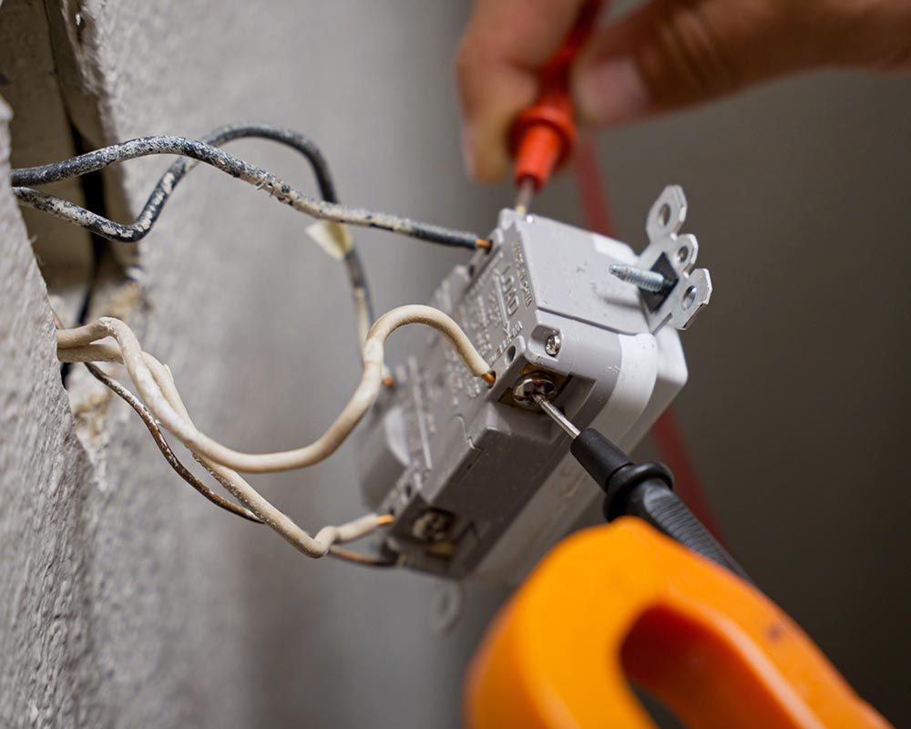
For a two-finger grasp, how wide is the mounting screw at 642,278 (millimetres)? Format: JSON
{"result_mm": 3}
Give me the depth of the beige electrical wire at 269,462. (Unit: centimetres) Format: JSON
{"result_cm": 21.9}
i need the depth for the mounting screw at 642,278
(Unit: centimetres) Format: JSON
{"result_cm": 25.2}
